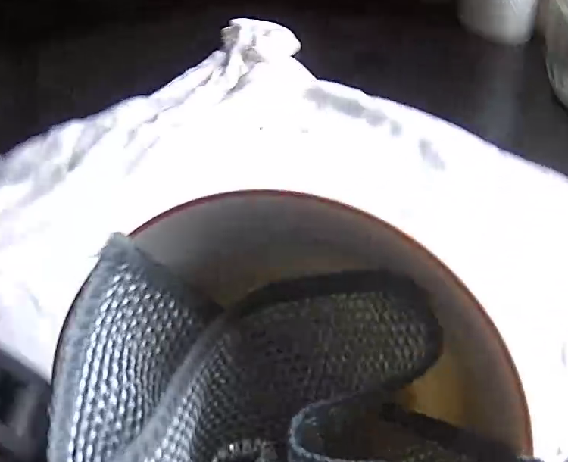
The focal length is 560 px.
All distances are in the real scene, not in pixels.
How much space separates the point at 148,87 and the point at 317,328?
0.284 m

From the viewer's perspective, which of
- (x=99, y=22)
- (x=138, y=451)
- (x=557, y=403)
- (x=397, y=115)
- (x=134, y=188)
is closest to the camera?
(x=138, y=451)

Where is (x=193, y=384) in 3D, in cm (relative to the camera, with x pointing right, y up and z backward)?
(-2.1, -3.5, -12.6)

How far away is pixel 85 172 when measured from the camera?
0.278m

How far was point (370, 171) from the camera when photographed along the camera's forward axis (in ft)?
0.946

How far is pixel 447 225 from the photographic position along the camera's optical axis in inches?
10.12

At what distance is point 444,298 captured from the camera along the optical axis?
116 mm

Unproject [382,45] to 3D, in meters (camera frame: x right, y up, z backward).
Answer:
(0.076, 0.149, -0.426)

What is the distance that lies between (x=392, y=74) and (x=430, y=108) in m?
0.050

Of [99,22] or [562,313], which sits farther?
[99,22]

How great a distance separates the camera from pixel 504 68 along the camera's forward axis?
1.340 feet

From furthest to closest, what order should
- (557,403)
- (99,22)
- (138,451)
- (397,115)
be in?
(99,22) → (397,115) → (557,403) → (138,451)

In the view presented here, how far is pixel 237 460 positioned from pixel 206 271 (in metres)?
0.045

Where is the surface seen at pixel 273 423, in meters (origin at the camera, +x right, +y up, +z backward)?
(-0.002, -0.044, -0.124)

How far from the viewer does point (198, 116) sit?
0.314 meters

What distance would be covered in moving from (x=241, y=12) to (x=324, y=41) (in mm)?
93

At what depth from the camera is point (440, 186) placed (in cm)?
27.7

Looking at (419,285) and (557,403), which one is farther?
(557,403)

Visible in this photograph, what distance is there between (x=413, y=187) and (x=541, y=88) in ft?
0.621

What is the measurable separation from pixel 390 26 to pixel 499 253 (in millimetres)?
284

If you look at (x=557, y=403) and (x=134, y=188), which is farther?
(x=134, y=188)

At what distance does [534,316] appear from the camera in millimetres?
215

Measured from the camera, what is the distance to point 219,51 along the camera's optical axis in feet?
1.221
